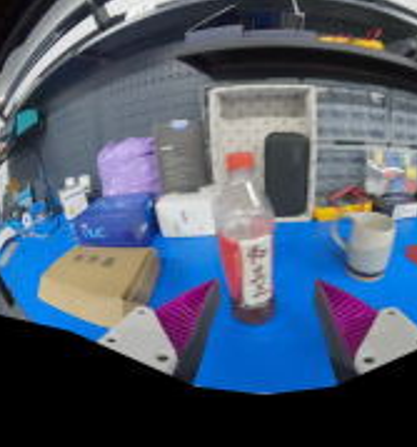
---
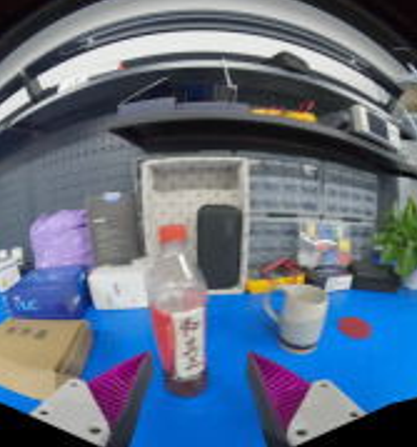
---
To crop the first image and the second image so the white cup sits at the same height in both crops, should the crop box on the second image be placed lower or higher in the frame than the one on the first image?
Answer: lower
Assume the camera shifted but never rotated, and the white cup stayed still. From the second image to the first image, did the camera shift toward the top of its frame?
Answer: no
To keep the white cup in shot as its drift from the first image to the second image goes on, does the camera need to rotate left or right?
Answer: left
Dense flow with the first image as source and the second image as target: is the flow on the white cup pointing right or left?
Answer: left
